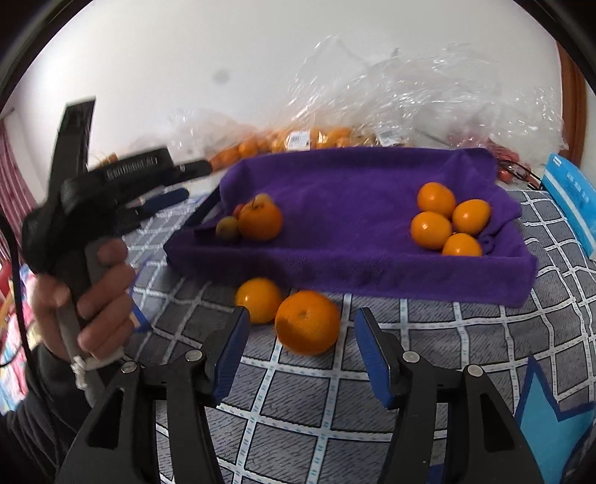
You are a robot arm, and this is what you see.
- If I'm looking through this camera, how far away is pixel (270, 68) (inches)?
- About 14.4 inches.
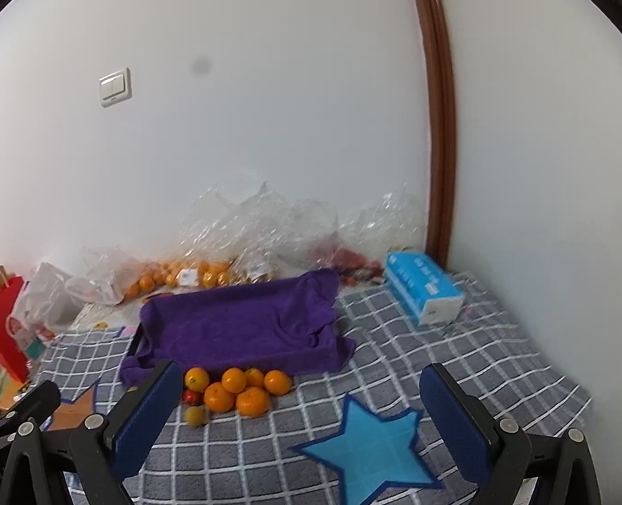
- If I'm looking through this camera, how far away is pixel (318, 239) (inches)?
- About 22.0 inches.
